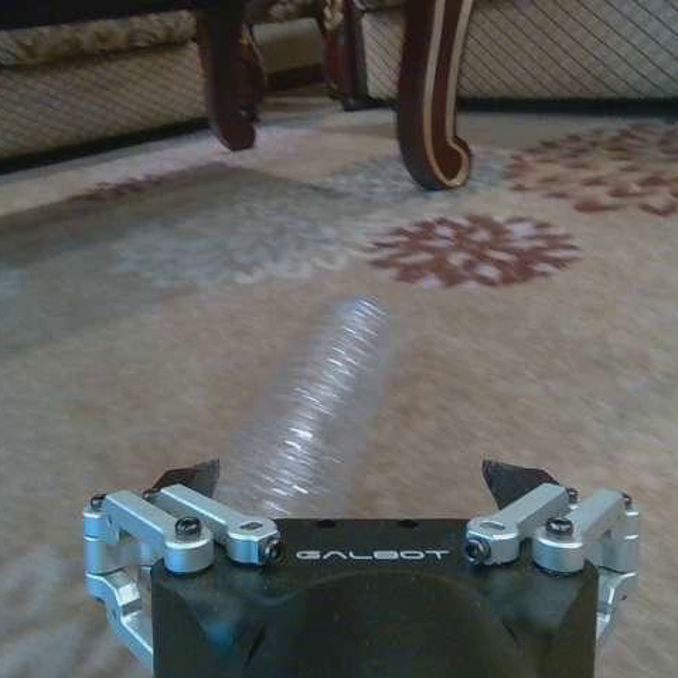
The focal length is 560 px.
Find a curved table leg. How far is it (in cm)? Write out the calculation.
Pixel: (221, 71)
Opposite edges: (203, 76), (243, 73)
Span in the image = sqrt((243 - 203)**2 + (76 - 73)**2) = 40 px
Physical span ~ 9.2 cm
Depth = focal length * physical span / span in the image = 560 * 9.2 / 40 = 128.8 cm
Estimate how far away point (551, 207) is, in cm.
66.1
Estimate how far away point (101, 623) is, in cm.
24.4
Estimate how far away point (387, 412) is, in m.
0.352
